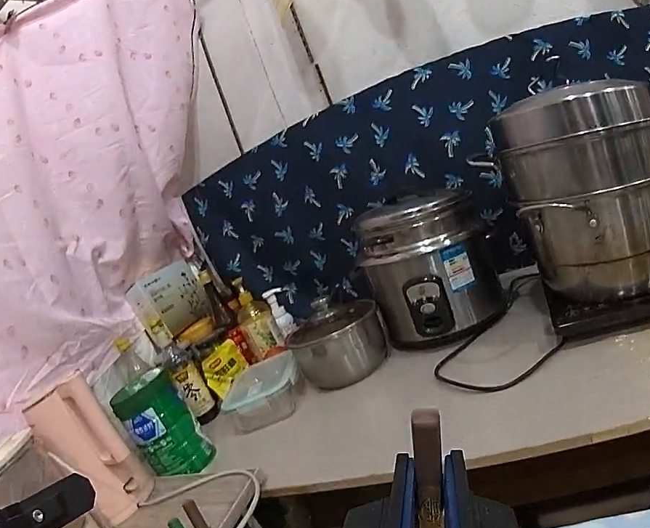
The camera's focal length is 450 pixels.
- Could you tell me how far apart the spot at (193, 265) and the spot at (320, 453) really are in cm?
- Roughly 78.6 centimeters.
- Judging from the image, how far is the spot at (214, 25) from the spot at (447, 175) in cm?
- Roughly 82.3 centimeters.
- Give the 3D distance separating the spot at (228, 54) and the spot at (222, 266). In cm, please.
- Roughly 60.5 centimeters.
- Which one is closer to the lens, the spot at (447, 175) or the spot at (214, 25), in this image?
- The spot at (447, 175).
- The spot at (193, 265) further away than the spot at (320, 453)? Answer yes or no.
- Yes.
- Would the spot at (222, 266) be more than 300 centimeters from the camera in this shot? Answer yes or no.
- No.
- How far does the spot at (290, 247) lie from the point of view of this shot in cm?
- Roughly 117.5 centimeters.
